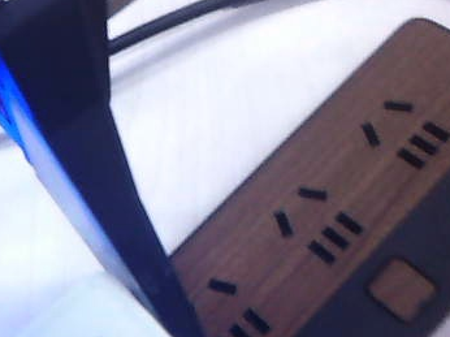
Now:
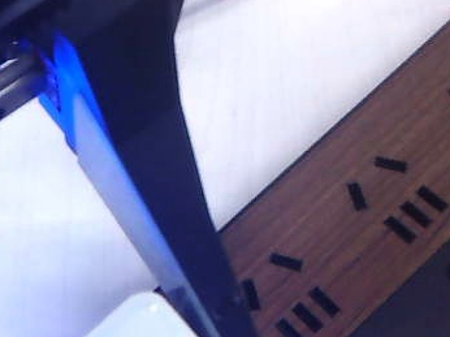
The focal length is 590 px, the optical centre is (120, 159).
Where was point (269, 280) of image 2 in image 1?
[208, 304]
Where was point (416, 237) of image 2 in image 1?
[336, 259]
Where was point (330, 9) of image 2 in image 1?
[263, 60]
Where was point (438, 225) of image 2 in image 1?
[355, 247]
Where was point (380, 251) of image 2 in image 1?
[305, 273]
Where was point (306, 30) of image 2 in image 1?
[242, 79]
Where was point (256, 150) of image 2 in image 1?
[201, 188]
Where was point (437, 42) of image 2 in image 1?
[348, 85]
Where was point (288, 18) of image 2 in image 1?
[226, 69]
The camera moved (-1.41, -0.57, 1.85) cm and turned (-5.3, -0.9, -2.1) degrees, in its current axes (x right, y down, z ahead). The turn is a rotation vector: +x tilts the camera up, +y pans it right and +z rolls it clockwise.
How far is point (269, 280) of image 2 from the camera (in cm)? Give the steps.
Same point in image 1: (208, 304)
Lens distortion: small
With the camera's turn undone = (208, 304) rotated by (5.3, 0.9, 2.1) degrees = (211, 251)
Disparity in x = 211 - 269 = -58 px
Pixels from centre = 211 - 120 = 91 px
Depth = (focal length × move right - pixels from centre × move ahead) / disparity = (590 × (-1.41) - 91 × 1.85) / (-58) = (-831.9 - 168.35) / (-58) = -1000.25 / (-58) = 17.2 cm
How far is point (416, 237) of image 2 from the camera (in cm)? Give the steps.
Same point in image 1: (336, 259)
Lens distortion: small
With the camera's turn undone = (336, 259) rotated by (5.3, 0.9, 2.1) degrees = (341, 212)
Disparity in x = 341 - 416 = -75 px
Pixels from centre = 341 - 120 = 221 px
Depth = (focal length × move right - pixels from centre × move ahead) / disparity = (590 × (-1.41) - 221 × 1.85) / (-75) = (-831.9 - 408.85) / (-75) = -1240.75 / (-75) = 16.5 cm
